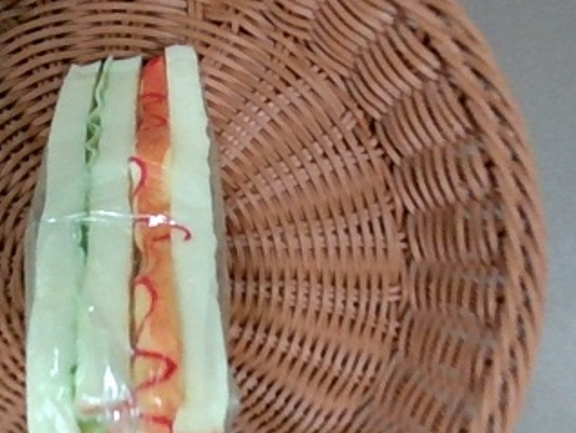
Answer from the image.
* **the point at x=442, y=105 distance from lens:** 238 mm
* **camera-to-point at x=332, y=58 distance:** 263 mm
* **distance camera to the point at x=566, y=399:** 302 mm
* **depth of the point at x=8, y=361:** 268 mm
* **measured distance the point at x=442, y=105 to the point at x=58, y=136:** 126 mm
* **the point at x=58, y=136 depth (from camera):** 220 mm
* **distance camera to the point at x=350, y=131:** 271 mm
* **range to the point at x=31, y=165:** 261 mm
